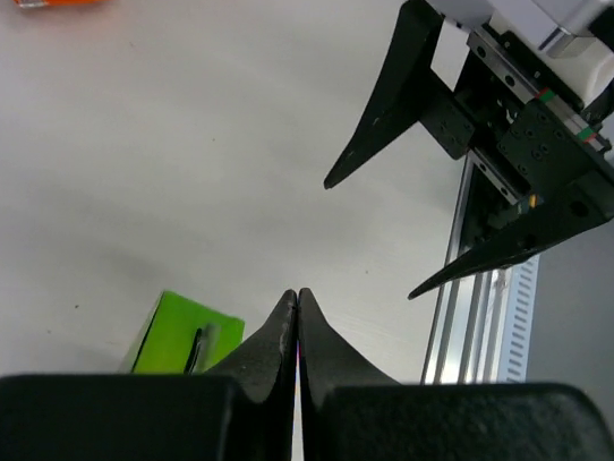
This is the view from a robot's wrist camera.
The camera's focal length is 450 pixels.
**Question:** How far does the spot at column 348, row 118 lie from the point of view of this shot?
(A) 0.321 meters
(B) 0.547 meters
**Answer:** B

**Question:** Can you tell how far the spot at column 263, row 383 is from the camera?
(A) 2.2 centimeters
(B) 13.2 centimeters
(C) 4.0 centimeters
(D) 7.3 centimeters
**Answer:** D

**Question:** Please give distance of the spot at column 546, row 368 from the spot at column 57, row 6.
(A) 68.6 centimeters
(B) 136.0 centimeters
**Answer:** A

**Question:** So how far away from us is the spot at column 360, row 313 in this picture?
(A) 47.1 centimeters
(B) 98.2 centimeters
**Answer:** A

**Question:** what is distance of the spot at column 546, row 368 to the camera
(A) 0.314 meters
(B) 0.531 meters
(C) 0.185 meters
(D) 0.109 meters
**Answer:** B

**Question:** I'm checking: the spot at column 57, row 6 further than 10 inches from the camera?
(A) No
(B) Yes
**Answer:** B

